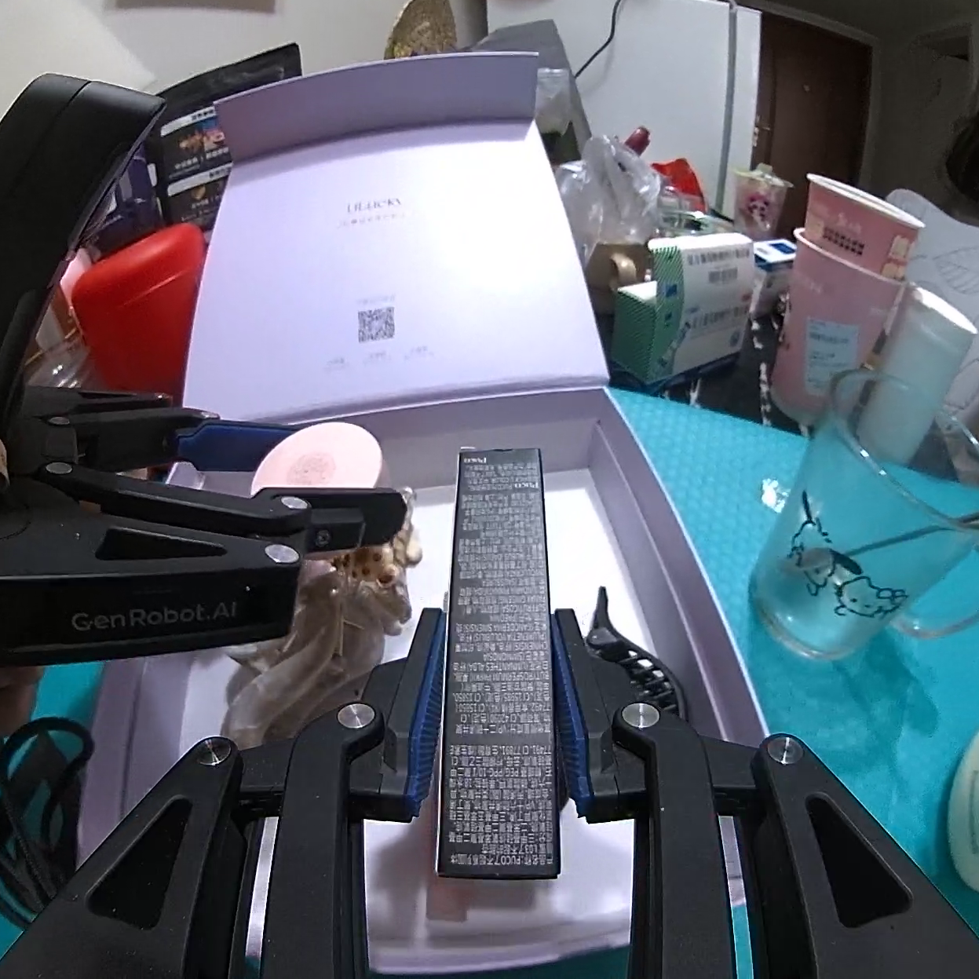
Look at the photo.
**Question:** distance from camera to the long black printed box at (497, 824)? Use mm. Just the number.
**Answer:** 82

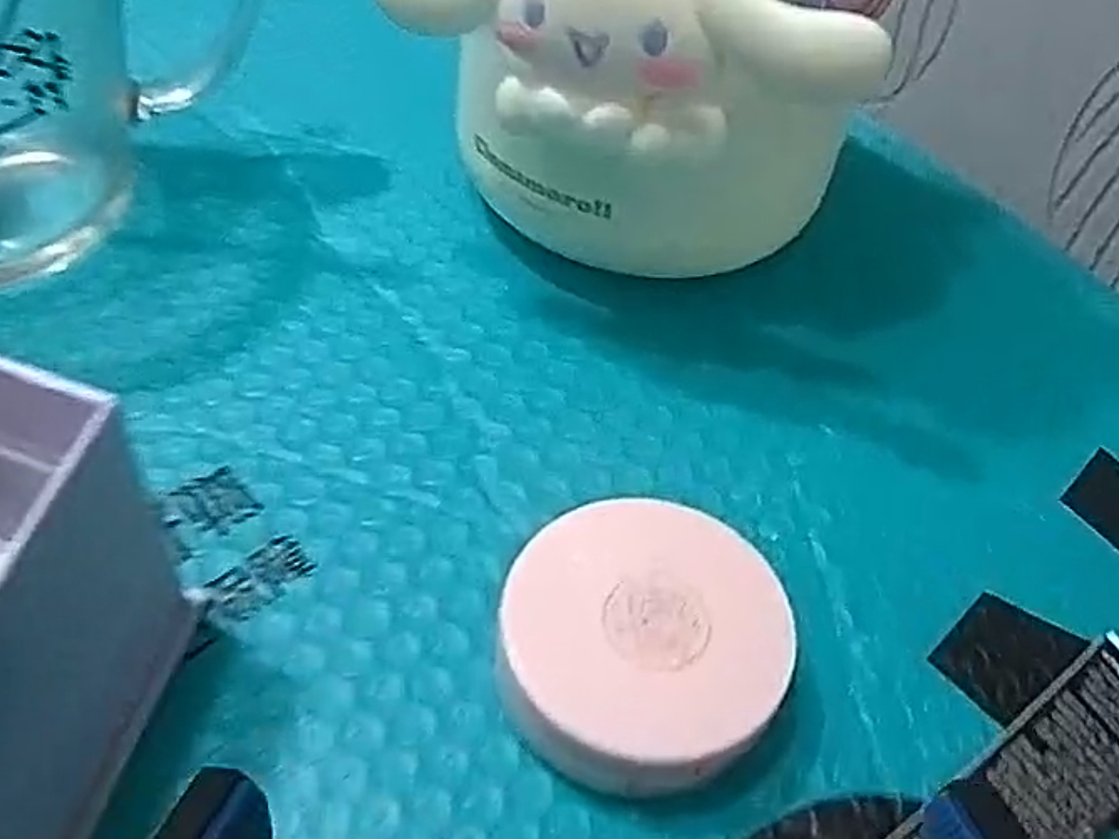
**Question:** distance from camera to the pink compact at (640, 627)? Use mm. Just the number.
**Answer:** 168

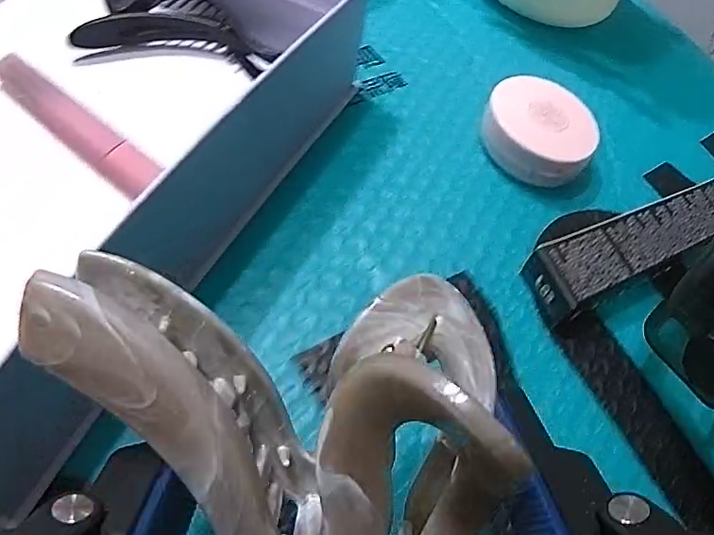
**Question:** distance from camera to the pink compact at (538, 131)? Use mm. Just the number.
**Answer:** 223

